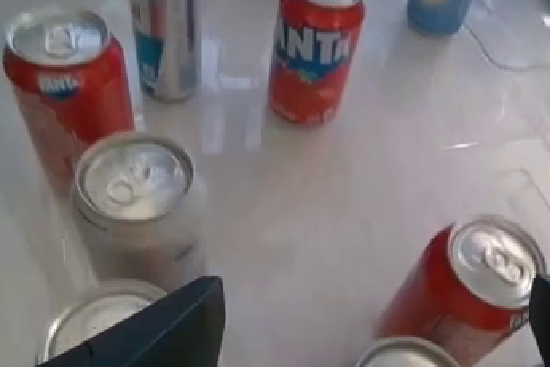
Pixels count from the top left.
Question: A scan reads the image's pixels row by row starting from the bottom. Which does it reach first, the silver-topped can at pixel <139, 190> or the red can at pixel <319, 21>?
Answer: the silver-topped can

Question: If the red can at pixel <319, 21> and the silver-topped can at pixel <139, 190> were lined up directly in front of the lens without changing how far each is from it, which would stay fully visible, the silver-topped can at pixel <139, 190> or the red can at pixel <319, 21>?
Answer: the silver-topped can

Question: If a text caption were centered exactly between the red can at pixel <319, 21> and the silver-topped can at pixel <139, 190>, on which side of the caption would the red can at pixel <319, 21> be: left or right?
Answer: right

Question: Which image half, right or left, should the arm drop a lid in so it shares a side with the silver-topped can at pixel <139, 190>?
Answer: left

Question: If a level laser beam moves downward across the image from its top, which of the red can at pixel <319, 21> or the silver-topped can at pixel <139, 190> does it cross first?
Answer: the red can

